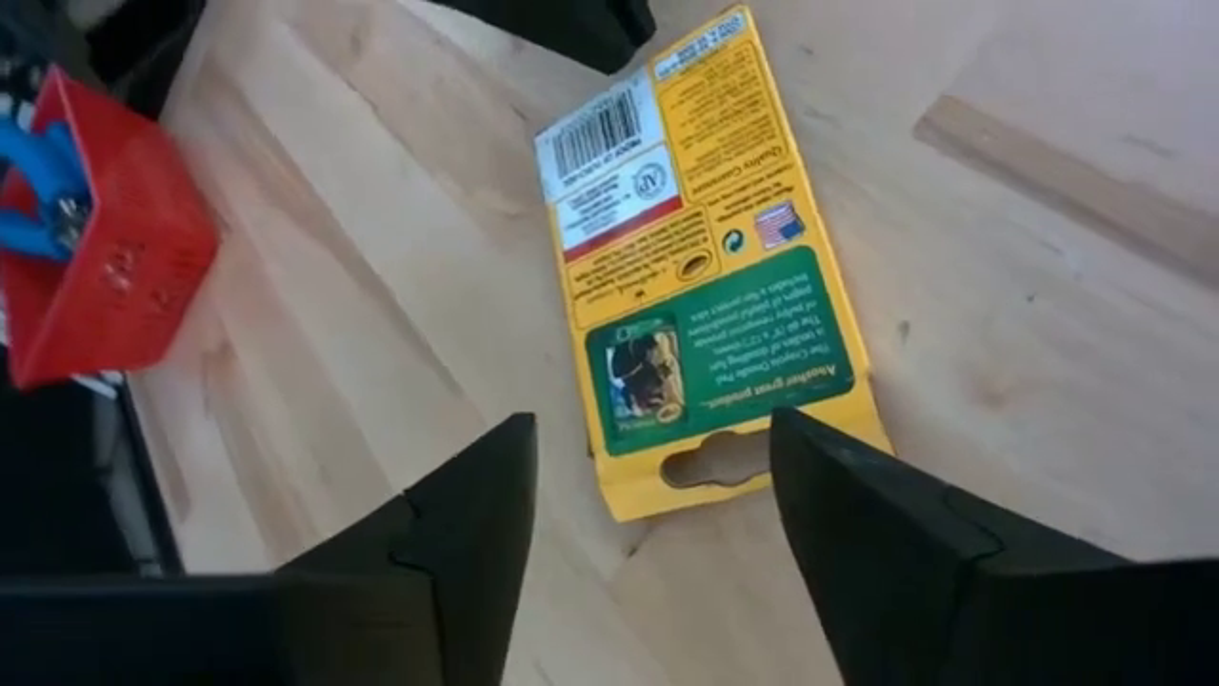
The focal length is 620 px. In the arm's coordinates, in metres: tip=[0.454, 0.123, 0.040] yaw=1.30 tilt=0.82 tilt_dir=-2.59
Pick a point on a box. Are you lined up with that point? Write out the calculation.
Box: pixel (713, 324)
Spot straight below the gripper: (748, 443)
Offset right in the picture ≈ -0.007 m
Offset up in the picture ≈ 0.027 m
Picture right, in the arm's axes = (cos(yaw), sin(yaw)) = (cos(1.30), sin(1.30)) = (0.267, 0.964)
Picture up, in the arm's axes = (-sin(yaw), cos(yaw)) = (-0.964, 0.267)
Move = offset right · picture right + offset up · picture up = -0.007 · (0.267, 0.964) + 0.027 · (-0.964, 0.267) = (-0.028, 0.000) m
Goal = tip + move = (0.454, 0.123) + (-0.028, 0.000) = (0.426, 0.123) m
Distance to move = √((-0.028)² + 0.000²) = 0.028 m
Lined up (within 0.02 m)? 0.028 ≥ 0.02, so no
